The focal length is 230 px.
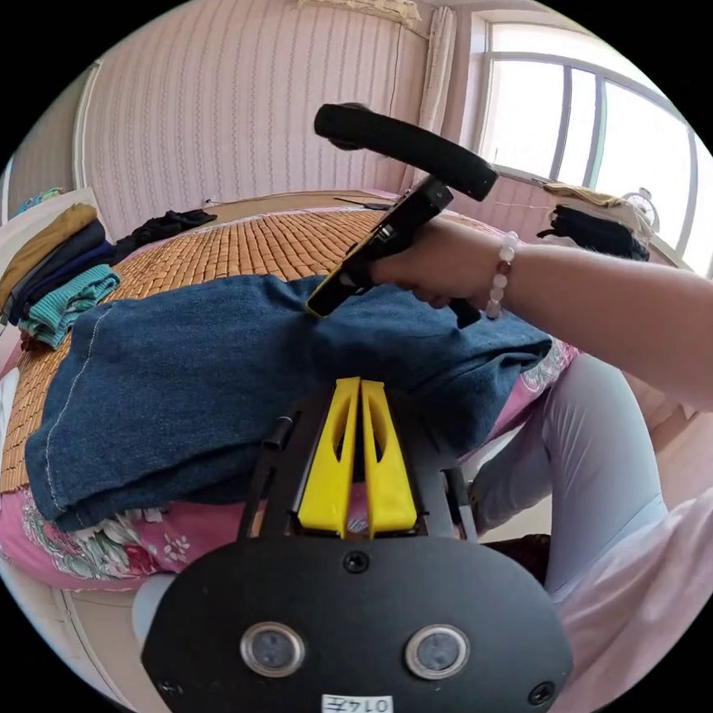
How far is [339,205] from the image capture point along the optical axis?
106.1 cm

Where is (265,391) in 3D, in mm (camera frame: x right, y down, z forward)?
(-69, 26, 169)

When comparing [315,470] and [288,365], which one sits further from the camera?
[288,365]

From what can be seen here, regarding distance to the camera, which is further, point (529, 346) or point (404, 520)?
point (529, 346)

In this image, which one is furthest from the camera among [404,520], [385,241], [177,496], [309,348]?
[309,348]

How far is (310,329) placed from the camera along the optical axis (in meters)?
0.22

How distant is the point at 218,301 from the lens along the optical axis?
0.793 ft

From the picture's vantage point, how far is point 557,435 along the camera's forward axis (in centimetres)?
30.2

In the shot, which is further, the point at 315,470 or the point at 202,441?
the point at 202,441

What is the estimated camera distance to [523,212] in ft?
4.14

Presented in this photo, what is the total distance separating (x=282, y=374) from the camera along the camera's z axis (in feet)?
0.60

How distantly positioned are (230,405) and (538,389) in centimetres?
38.4

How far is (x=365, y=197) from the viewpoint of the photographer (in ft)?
4.55

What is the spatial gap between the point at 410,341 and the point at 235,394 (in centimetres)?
15.6

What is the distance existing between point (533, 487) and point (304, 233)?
86.5 centimetres

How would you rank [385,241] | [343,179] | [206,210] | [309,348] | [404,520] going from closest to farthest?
[404,520] < [385,241] < [309,348] < [206,210] < [343,179]

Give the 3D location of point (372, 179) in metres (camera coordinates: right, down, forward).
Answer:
(0.138, -1.697, 1.886)

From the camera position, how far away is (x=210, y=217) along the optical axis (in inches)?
36.16

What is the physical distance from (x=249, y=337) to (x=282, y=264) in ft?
0.95

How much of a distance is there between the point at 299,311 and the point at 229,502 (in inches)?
7.60

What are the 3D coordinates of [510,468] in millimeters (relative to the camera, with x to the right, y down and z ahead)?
(369, 260, 438)

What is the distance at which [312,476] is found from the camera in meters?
0.07

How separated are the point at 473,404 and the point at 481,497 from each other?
1.842 feet
